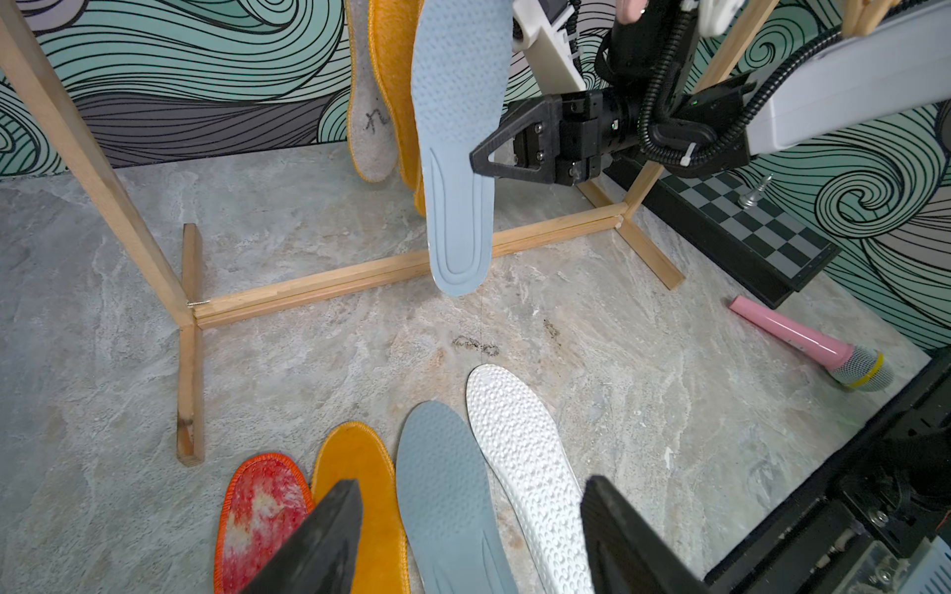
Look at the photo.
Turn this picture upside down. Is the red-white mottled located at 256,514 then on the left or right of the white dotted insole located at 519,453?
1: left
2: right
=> 2
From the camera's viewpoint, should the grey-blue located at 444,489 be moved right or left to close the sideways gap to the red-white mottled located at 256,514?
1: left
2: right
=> 1
